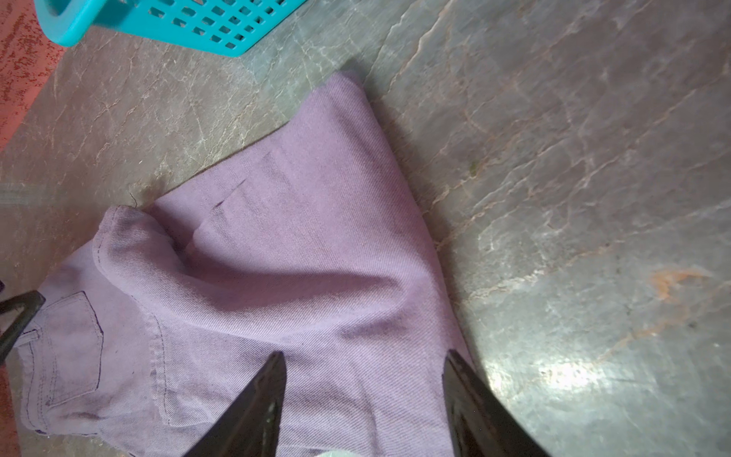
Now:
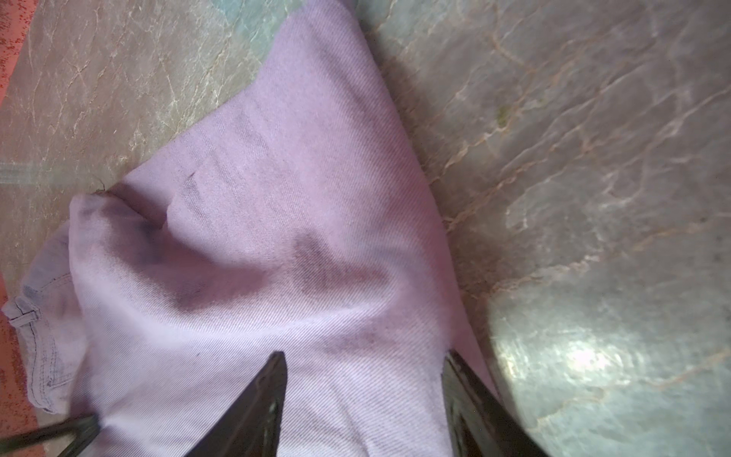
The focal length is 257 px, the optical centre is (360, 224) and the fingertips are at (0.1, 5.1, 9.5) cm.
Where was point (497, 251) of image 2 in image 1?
[472, 268]
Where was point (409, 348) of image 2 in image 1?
[415, 332]
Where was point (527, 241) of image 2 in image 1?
[494, 260]
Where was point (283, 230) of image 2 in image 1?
[302, 250]
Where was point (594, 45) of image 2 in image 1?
[532, 124]
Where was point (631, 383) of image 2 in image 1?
[570, 364]
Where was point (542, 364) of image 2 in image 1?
[509, 354]
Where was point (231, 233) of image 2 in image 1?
[254, 253]
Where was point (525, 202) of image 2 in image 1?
[491, 230]
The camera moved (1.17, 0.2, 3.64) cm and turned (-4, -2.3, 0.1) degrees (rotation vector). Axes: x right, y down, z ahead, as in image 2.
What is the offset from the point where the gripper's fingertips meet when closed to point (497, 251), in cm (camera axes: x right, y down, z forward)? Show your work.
In image 1: (472, 268)
Lens distortion: small, but non-square pixels can throw off triangulation
Depth by eye ≈ 11.8 cm
Right of the camera = (x - centre x) · depth / focal length = (497 - 360) · 11.8 / 257 = 6.3 cm
Down from the camera = (y - centre y) · depth / focal length = (251 - 224) · 11.8 / 257 = 1.2 cm
From the fingertips = (right, down, depth) - fingertips = (6.3, 1.2, 11.8) - (0.1, 5.1, 9.5) = (6.2, -3.9, 2.3) cm
Between the fingers? no
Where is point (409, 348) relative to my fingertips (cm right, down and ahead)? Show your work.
In image 1: (415, 332)
Lens distortion: small, but non-square pixels can throw off triangulation
Depth by eye ≈ 12.6 cm
Right of the camera ≈ 2.4 cm
Down from the camera ≈ 5.7 cm
From the fingertips = (right, down, depth) - fingertips = (2.4, 5.7, 12.6) - (0.1, 5.1, 9.5) = (2.3, 0.6, 3.1) cm
Between the fingers? no
